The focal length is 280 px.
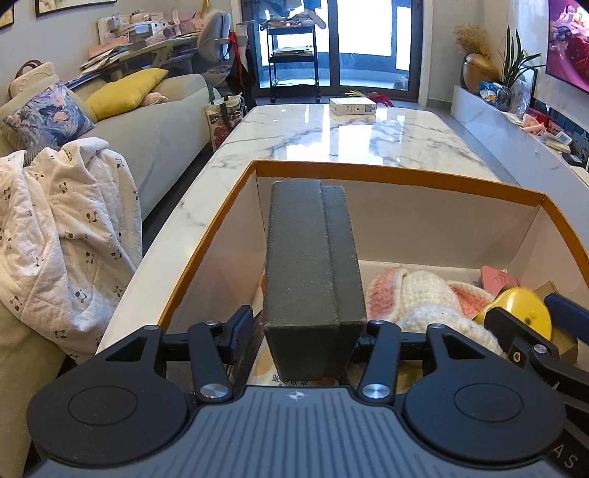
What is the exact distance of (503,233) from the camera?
0.22m

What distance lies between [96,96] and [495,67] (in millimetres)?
2630

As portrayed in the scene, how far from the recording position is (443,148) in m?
0.51

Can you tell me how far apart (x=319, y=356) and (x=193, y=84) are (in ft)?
4.94

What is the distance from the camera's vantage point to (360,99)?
0.68m

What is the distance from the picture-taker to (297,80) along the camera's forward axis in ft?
7.39

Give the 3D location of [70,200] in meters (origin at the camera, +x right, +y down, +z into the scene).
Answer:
(-0.546, -0.110, 0.491)

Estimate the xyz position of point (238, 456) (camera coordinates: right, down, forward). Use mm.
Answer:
(-11, 40, 40)

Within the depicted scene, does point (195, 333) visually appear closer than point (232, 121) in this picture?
Yes

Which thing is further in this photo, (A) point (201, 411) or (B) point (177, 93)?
(B) point (177, 93)

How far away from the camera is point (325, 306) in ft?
0.26

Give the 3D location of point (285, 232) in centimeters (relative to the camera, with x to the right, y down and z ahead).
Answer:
(-0.4, -0.5, 10.0)

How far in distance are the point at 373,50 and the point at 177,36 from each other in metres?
1.80

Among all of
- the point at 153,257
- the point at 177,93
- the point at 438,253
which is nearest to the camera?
the point at 438,253

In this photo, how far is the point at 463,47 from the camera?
1489 mm

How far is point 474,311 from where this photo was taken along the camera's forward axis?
0.503 ft

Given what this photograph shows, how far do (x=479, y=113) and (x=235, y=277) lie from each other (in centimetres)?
216.6

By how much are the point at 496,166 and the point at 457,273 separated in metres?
1.57

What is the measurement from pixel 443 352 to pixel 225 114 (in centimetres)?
139.8

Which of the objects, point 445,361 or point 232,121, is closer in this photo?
point 445,361

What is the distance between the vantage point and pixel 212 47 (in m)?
1.35

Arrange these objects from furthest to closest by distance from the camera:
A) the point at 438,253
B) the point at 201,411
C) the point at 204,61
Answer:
the point at 204,61
the point at 438,253
the point at 201,411

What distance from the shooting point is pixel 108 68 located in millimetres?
1149
